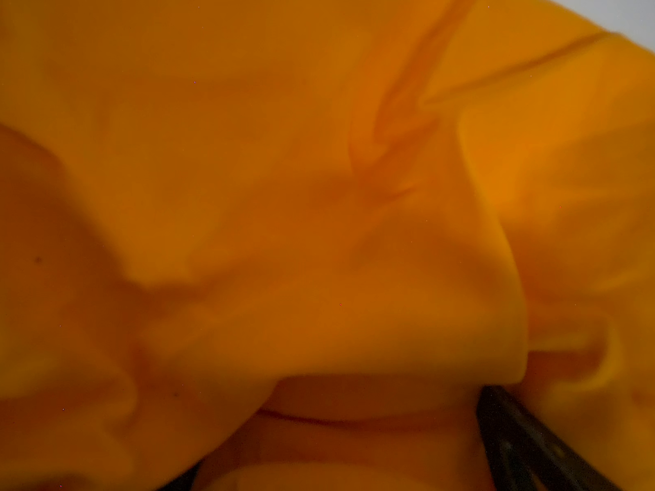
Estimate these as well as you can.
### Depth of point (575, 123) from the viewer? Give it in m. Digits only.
0.082

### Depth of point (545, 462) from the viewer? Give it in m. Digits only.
0.063

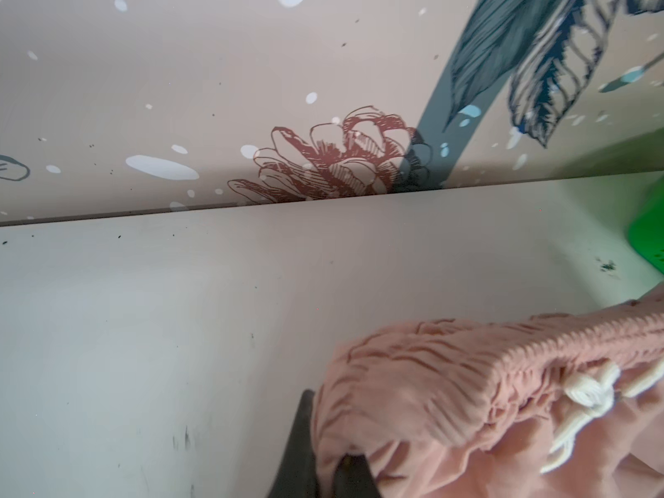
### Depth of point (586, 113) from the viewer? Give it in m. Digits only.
0.377

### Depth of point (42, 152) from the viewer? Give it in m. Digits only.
0.237

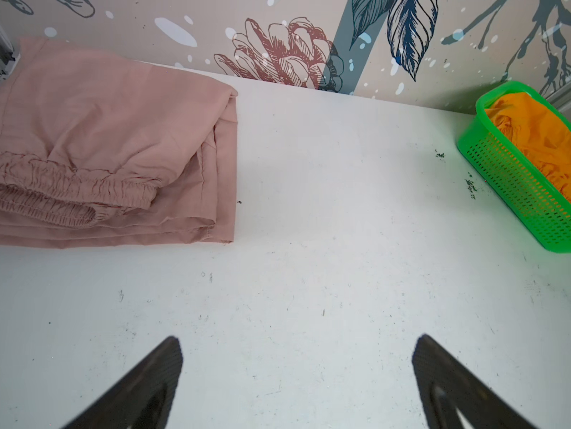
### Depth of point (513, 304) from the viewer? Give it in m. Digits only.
0.414

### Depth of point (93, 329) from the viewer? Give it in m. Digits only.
0.274

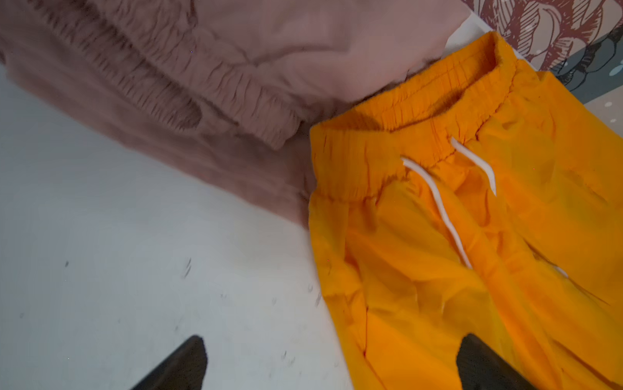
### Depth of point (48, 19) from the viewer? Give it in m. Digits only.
0.153

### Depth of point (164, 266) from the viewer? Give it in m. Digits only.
0.181

